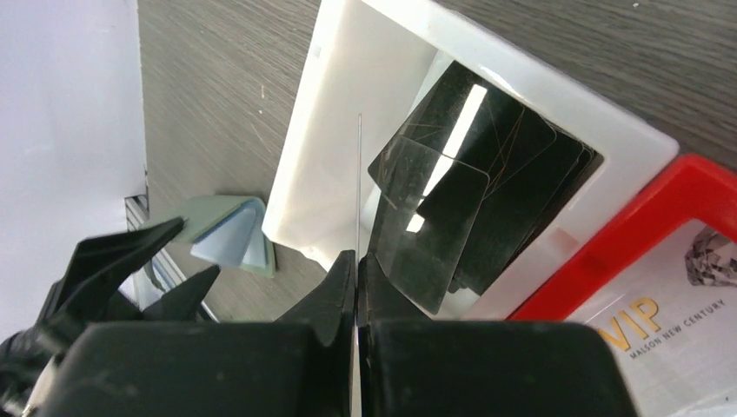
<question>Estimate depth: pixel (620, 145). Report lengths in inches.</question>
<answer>It's 3.5 in away.</answer>
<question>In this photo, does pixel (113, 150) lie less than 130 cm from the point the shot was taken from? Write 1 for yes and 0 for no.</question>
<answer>1</answer>
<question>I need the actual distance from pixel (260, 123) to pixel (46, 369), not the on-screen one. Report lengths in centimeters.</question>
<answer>Straight line: 23.2 cm.</answer>
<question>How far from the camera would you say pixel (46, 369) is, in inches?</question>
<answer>Pixel (46, 369) sits about 9.9 in away.</answer>
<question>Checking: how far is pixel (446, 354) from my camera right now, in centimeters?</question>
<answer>Around 3.2 cm.</answer>
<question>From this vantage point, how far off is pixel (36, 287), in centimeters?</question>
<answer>Maybe 63.3 cm.</answer>
